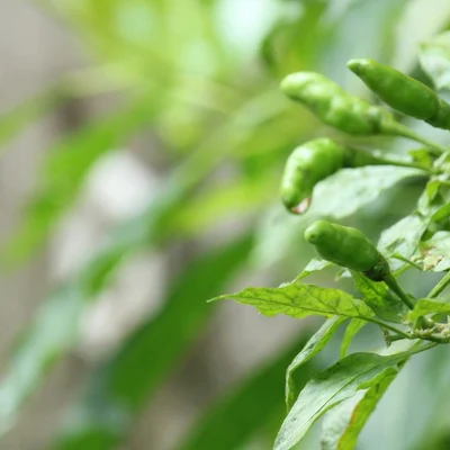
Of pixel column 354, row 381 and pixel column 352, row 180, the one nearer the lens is pixel column 354, row 381.
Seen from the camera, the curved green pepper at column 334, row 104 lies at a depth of 380 mm.
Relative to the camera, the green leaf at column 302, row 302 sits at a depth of 333 mm.
